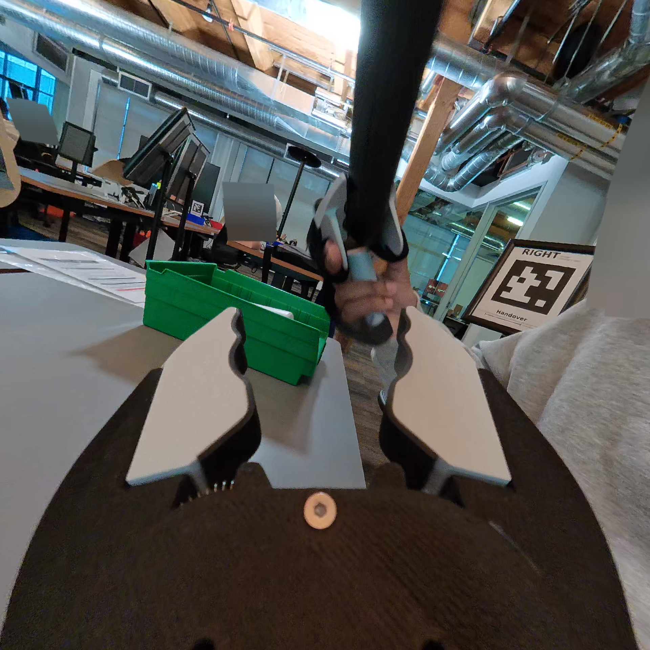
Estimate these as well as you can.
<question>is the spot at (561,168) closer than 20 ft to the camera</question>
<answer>yes</answer>
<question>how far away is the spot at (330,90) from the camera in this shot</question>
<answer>13.6 ft</answer>
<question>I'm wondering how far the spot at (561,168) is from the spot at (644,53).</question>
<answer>3.4 ft</answer>
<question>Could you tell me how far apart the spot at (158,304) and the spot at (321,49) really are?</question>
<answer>15.7 ft</answer>
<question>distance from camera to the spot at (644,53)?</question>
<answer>5.3 ft</answer>
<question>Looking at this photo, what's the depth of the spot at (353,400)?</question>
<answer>6.9 ft</answer>
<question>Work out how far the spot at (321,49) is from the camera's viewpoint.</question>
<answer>11.8 ft</answer>
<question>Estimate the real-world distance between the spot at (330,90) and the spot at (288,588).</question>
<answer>17.9 ft</answer>
